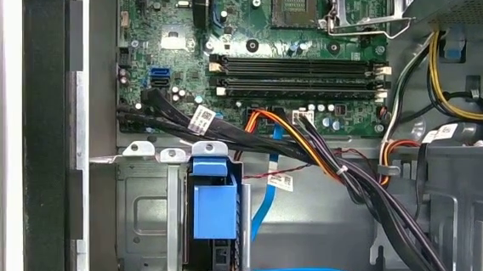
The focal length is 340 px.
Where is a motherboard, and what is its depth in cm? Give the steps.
Position in the image: (221, 25)
Opposite edges: (118, 43), (386, 43)
Size in the image = 386 - 118 = 268 px
True size ≈ 24.4 cm
Depth = focal length · true size / size in the image = 340 · 24.4 / 268 = 31.0 cm
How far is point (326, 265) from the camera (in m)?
0.33
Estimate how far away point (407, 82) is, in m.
0.31
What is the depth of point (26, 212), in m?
0.15
